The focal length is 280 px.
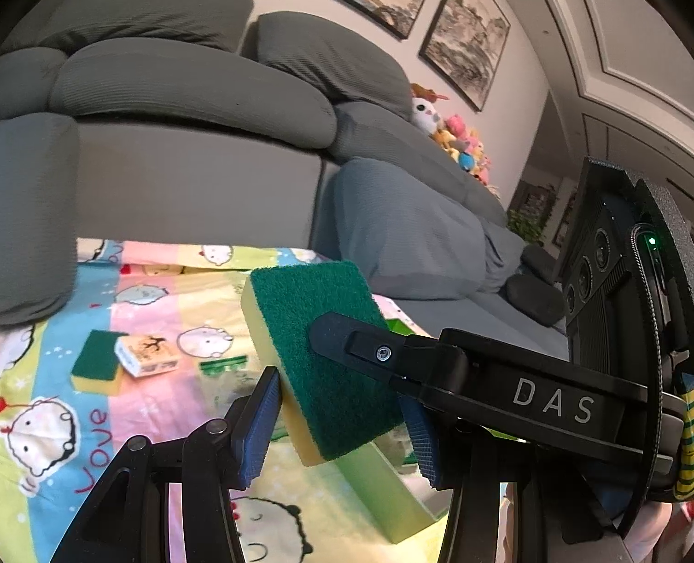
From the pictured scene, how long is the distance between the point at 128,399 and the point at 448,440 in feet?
1.070

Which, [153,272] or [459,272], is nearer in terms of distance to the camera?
[153,272]

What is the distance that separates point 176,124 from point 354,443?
2.173 feet

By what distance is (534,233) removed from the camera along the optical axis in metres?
1.895

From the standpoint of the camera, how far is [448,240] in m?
0.841

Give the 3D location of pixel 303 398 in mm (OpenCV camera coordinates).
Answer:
(-17, 44, 101)

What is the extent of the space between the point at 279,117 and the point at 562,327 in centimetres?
154.4

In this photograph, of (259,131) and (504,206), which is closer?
(259,131)

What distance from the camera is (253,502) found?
0.186 m

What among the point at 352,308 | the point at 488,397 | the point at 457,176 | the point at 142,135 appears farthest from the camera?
the point at 457,176

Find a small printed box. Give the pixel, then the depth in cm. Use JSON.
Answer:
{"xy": [148, 355], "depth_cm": 25.4}

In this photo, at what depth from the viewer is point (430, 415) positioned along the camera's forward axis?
7.8 cm

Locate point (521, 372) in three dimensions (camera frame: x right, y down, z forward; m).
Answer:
(0.036, 0.018, 0.048)

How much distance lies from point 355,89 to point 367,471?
888mm

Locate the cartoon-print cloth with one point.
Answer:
(45, 421)

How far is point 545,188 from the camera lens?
3725mm

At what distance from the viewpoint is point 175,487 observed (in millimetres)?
142

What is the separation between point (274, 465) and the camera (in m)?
0.232

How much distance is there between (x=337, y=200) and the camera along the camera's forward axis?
27.85 inches

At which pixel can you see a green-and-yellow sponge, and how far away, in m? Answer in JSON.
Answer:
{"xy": [308, 315], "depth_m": 0.120}
